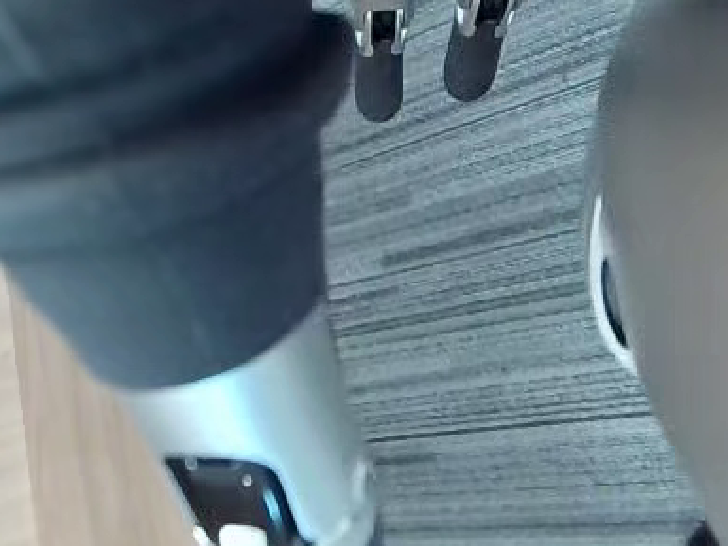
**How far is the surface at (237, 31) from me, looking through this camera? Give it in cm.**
4.4 centimetres or so.

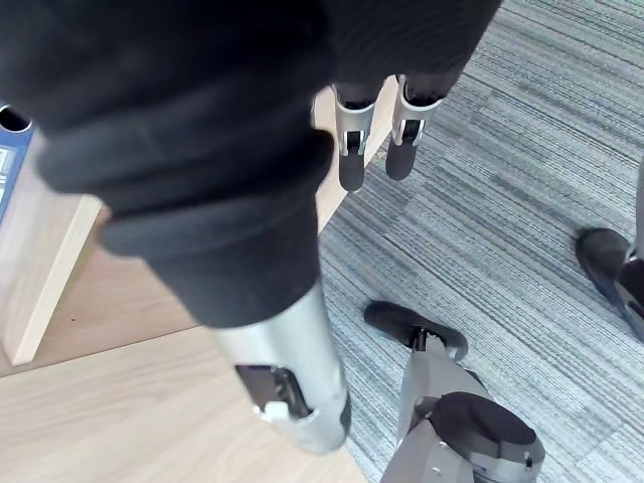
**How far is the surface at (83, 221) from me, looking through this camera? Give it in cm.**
26.9 centimetres or so.

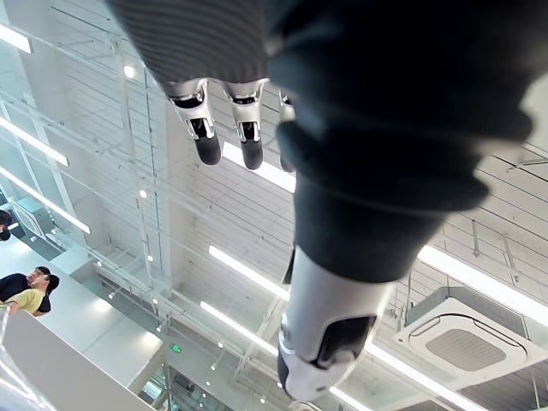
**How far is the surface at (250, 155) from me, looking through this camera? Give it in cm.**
20.5 centimetres or so.

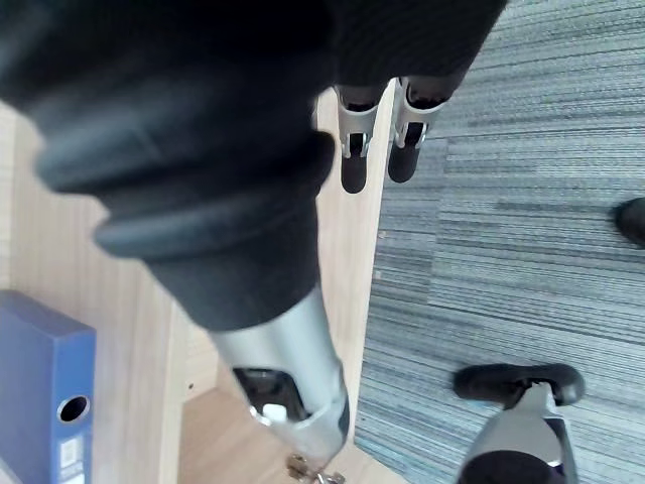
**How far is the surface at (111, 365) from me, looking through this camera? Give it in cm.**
28.0 centimetres or so.

